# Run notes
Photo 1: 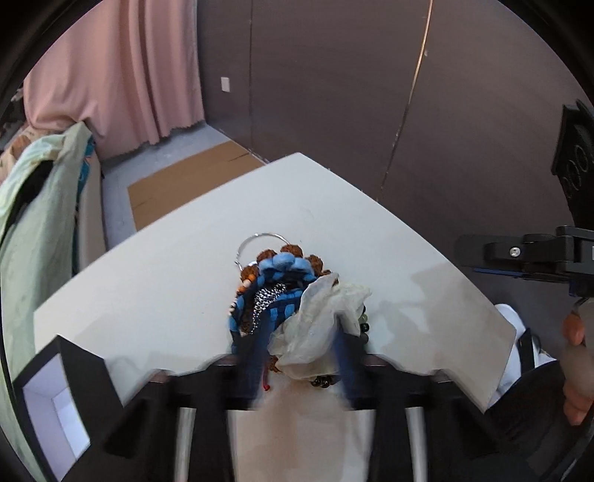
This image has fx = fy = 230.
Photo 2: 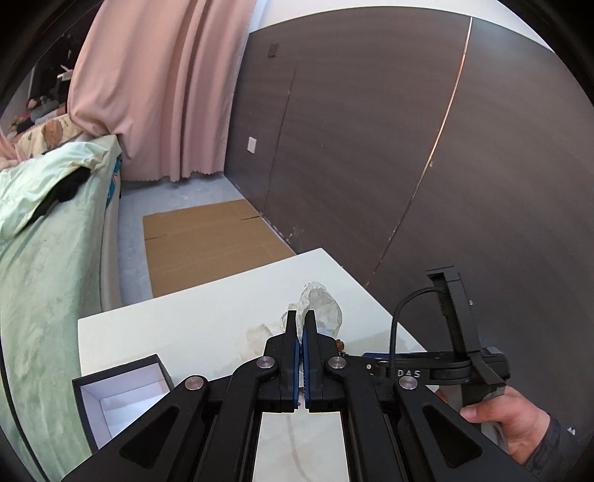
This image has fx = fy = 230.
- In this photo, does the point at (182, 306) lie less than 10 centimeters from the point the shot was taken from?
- nope
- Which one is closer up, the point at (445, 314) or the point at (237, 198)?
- the point at (445, 314)
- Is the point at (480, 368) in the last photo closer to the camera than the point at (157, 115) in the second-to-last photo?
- yep
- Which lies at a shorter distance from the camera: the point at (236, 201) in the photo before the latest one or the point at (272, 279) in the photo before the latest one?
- the point at (272, 279) in the photo before the latest one
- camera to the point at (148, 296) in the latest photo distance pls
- around 73.8 centimeters
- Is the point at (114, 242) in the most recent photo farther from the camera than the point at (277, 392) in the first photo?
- yep
